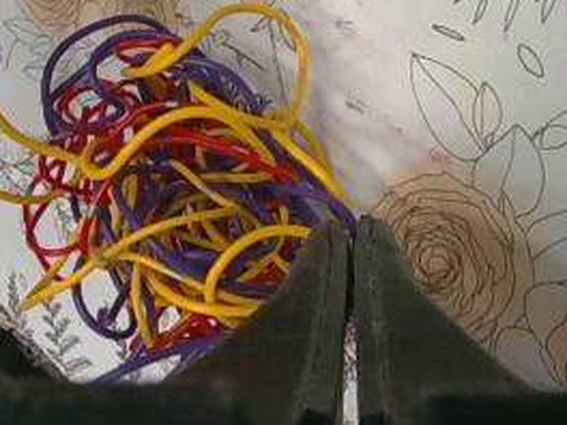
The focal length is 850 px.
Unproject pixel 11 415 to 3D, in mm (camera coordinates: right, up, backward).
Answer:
(-11, -8, -35)

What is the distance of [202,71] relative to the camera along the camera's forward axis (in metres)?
0.180

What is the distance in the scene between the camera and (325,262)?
0.395ft

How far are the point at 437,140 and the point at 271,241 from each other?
0.040m

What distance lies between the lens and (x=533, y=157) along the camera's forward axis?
0.525 feet

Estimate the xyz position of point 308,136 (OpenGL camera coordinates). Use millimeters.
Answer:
(6, 18, -192)

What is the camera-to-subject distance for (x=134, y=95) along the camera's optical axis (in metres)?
0.183

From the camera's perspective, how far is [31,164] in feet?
0.874

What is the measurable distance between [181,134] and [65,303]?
114mm

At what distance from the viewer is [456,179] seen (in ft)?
0.564

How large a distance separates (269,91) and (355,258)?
84 millimetres

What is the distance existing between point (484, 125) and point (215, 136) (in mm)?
54

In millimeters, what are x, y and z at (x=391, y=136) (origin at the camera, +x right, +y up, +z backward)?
(23, 17, -180)

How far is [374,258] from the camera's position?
0.122 meters

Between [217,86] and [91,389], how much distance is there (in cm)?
15.2

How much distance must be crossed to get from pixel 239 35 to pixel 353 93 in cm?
3.6

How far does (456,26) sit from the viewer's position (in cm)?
16.6

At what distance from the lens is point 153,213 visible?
175 mm
